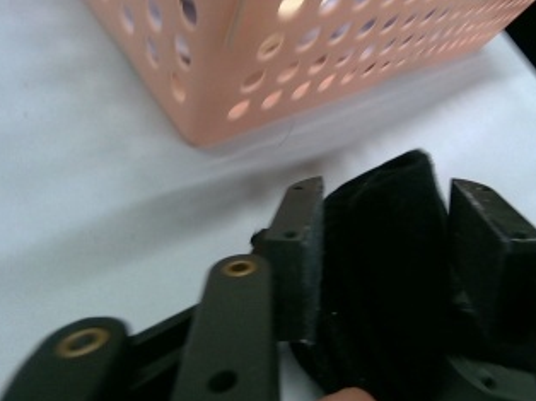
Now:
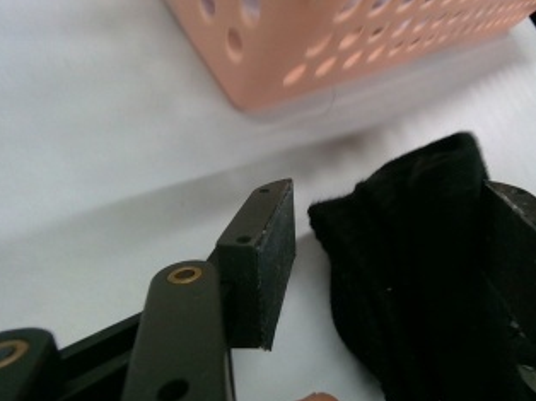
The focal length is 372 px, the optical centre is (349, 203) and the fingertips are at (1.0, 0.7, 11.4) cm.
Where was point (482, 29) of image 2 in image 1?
[445, 50]
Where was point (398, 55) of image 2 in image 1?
[353, 82]
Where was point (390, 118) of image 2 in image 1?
[351, 142]
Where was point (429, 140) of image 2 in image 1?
[386, 159]
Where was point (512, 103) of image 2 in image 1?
[486, 118]
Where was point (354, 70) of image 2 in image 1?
[307, 100]
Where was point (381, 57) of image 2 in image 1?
[333, 85]
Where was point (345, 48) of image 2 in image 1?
[285, 81]
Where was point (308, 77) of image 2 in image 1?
[254, 111]
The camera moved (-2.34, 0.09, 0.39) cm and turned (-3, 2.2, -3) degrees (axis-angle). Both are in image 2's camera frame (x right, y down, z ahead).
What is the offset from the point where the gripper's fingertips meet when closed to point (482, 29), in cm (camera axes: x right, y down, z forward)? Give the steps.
Match in image 1: (445, 50)
Lens distortion: small
Without the rotation = (445, 50) rotated by (3, -2.2, 3) degrees = (440, 33)
Disparity in x = 440 - 482 = -42 px
Pixels from centre = 440 - 349 = 91 px
Depth = (focal length * move right - pixels from centre * move ahead) / disparity = (372 * (-2.34) - 91 * 0.39) / (-42) = (-870.48 - 35.49) / (-42) = -905.97 / (-42) = 21.6 cm
Right of the camera = (x - centre x) * depth / focal length = (482 - 349) * 21.6 / 372 = 7.7 cm
Down from the camera = (y - centre y) * depth / focal length = (29 - 203) * 21.6 / 372 = -10.1 cm
Offset = (right, down, depth) - fingertips = (7.7, -10.1, 21.6) - (1.0, 0.7, 11.4) = (6.7, -10.8, 10.2) cm
If I closed now, would that point be between the fingertips? no
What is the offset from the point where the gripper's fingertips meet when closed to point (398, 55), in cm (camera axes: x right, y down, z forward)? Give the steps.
Match in image 1: (353, 82)
Lens distortion: small
Without the rotation = (353, 82) rotated by (3, -2.2, 3) degrees = (346, 60)
Disparity in x = 346 - 398 = -52 px
Pixels from centre = 346 - 349 = -3 px
Depth = (focal length * move right - pixels from centre * move ahead) / disparity = (372 * (-2.34) - (-3) * 0.39) / (-52) = (-870.48 - (-1.17)) / (-52) = -869.31 / (-52) = 16.7 cm
Right of the camera = (x - centre x) * depth / focal length = (398 - 349) * 16.7 / 372 = 2.2 cm
Down from the camera = (y - centre y) * depth / focal length = (55 - 203) * 16.7 / 372 = -6.6 cm
Offset = (right, down, depth) - fingertips = (2.2, -6.6, 16.7) - (1.0, 0.7, 11.4) = (1.2, -7.3, 5.3) cm
If I closed now, would that point be between the fingertips? no
